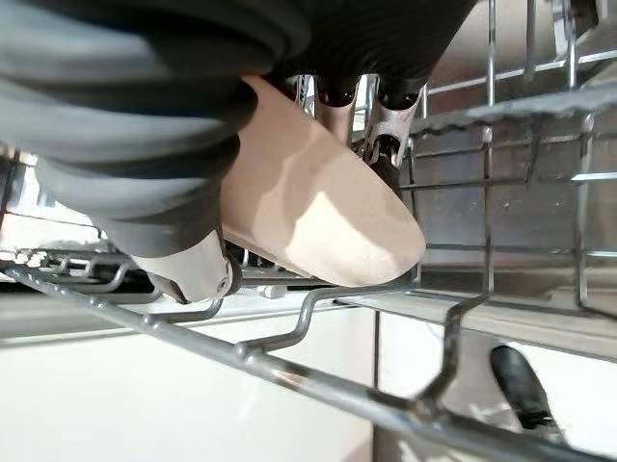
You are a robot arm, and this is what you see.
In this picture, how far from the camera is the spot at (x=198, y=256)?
9.2cm

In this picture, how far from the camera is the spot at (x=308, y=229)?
10.5cm

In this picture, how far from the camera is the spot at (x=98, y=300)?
13.0cm

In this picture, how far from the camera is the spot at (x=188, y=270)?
9.5cm

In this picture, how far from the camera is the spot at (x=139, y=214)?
7.1cm

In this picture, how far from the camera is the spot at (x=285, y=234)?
10.6cm

